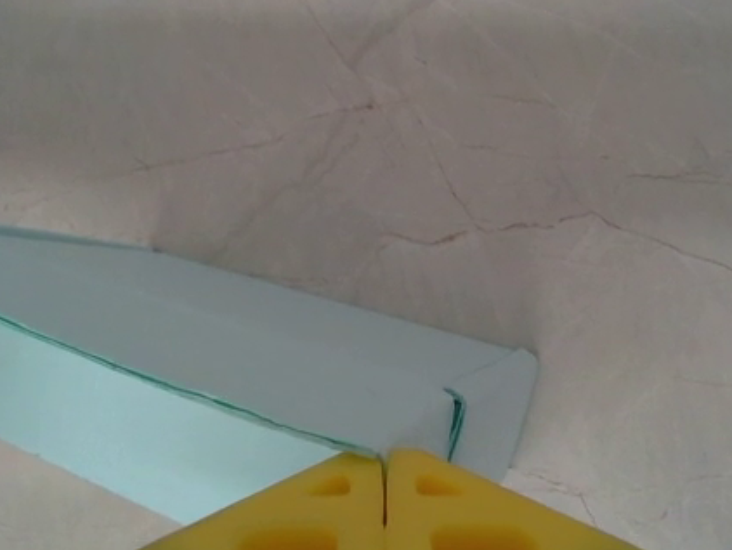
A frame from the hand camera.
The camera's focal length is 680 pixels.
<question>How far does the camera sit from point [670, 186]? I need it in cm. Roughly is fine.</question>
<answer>approximately 20 cm</answer>
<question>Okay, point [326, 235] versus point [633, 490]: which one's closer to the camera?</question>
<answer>point [633, 490]</answer>
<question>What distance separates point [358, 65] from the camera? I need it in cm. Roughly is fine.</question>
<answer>approximately 23 cm</answer>
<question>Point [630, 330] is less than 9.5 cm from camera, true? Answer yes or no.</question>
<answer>no</answer>
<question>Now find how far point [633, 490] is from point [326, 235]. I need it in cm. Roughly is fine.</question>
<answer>approximately 13 cm</answer>
